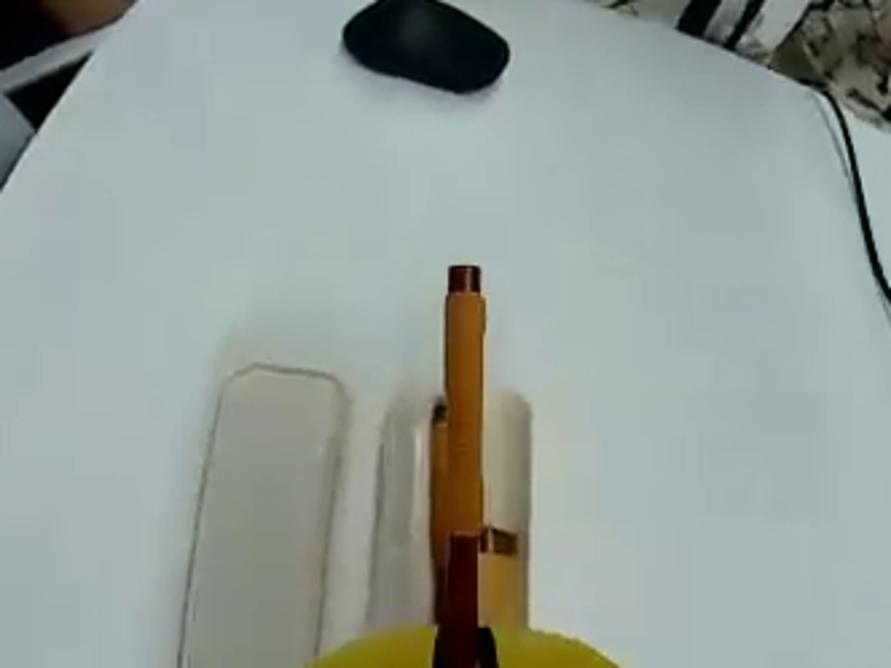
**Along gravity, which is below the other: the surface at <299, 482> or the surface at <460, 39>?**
surface at <299, 482>

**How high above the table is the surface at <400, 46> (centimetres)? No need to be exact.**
2

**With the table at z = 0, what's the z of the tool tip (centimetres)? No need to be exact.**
8

